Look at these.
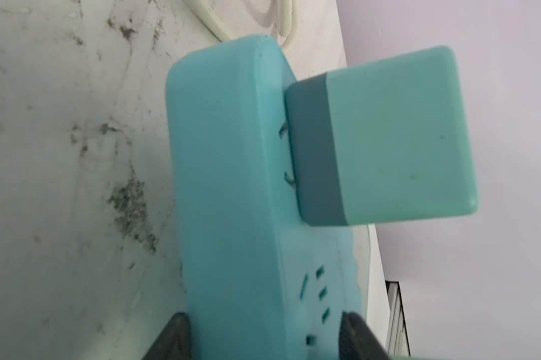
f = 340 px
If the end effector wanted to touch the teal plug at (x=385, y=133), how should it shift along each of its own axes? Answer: right: 2.9 cm, up: 5.2 cm and forward: 1.4 cm
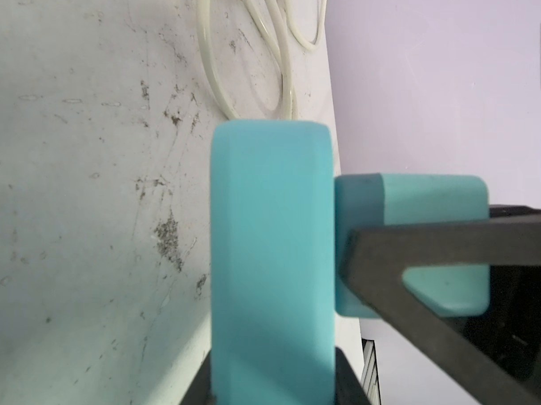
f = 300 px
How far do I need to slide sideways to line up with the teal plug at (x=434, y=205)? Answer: right: 4.6 cm
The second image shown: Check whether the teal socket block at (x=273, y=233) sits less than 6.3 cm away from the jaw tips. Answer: yes
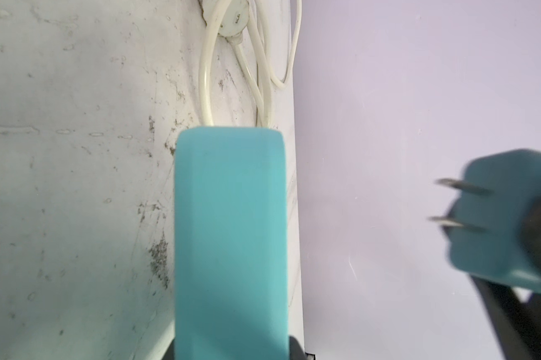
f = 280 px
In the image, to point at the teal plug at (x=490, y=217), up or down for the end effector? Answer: up
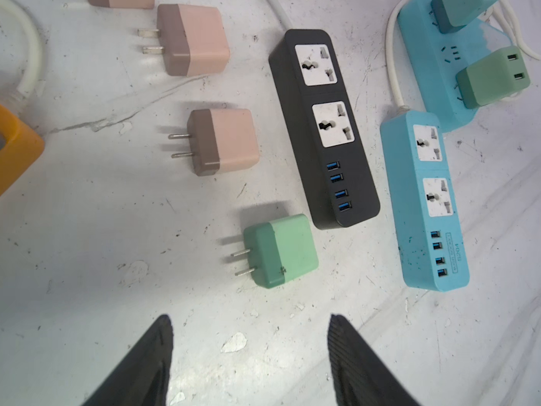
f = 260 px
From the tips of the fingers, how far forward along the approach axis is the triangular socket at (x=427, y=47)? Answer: ~26.0 cm
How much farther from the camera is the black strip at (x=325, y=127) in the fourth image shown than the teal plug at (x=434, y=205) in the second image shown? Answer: 13.1 cm
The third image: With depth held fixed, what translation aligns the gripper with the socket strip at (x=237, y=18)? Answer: right: 0.5 cm and up: 10.3 cm
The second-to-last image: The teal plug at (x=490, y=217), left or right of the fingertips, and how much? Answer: right: 9.0 cm
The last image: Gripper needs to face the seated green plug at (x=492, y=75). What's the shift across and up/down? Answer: right: 23.5 cm and up: 6.2 cm
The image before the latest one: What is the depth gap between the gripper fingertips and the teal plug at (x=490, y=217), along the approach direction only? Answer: ~2.1 cm
